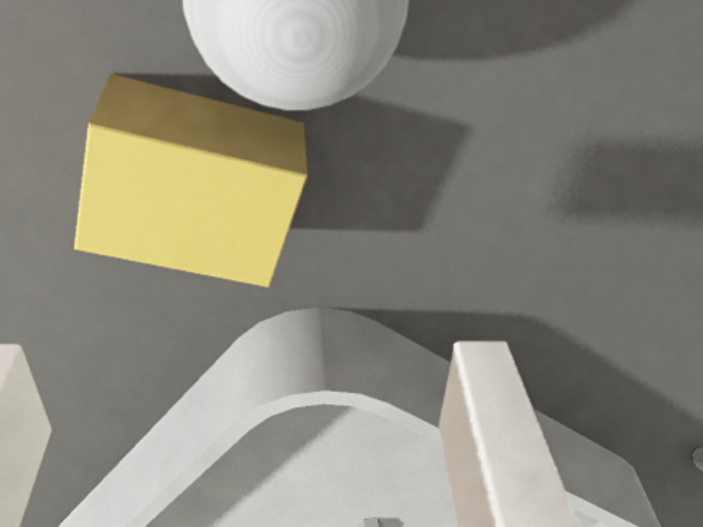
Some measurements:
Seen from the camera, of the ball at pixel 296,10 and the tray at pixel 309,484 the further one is the tray.
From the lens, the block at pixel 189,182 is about fifteen centimetres away.
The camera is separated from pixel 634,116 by eighteen centimetres.
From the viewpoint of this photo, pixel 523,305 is twenty-two centimetres away.
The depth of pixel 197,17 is twelve centimetres.
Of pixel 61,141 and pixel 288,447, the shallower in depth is pixel 61,141.
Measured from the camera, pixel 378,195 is nineteen centimetres away.
